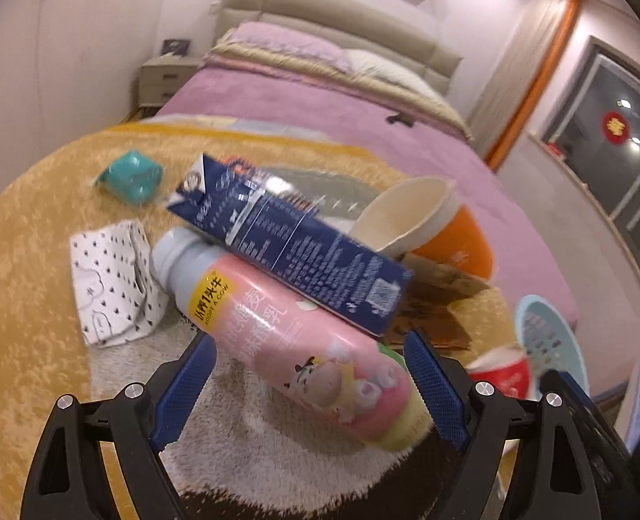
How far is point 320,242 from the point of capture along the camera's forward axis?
13.2 centimetres

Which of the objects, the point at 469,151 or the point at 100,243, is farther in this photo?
the point at 469,151

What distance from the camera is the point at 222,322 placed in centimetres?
11.4

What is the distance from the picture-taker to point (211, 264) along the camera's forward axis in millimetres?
122

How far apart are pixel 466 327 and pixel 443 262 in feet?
0.29

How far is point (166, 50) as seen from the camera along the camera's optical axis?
4.472 feet

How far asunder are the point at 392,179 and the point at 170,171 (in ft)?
0.79

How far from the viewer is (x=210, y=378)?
13.2 centimetres

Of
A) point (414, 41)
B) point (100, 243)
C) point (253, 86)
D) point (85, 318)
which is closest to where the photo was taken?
point (85, 318)

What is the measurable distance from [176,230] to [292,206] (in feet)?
0.21

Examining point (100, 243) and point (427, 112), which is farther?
point (427, 112)

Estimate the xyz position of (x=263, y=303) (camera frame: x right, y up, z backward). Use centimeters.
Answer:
(-2.5, -1.9, -11.7)

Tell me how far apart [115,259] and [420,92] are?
1.84m

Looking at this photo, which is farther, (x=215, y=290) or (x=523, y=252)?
(x=523, y=252)

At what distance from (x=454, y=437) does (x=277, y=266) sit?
0.331 ft

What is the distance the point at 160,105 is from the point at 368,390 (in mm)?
2128

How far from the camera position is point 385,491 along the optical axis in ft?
0.38

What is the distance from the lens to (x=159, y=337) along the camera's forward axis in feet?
0.44

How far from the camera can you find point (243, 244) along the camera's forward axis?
12.4 centimetres

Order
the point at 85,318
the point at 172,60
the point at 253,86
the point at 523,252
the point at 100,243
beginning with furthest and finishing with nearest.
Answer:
the point at 172,60
the point at 253,86
the point at 523,252
the point at 100,243
the point at 85,318

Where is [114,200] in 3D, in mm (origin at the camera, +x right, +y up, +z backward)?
(-167, 50, -172)

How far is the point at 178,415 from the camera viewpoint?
0.07m

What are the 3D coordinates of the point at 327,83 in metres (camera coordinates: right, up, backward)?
(0.047, 0.928, -1.217)
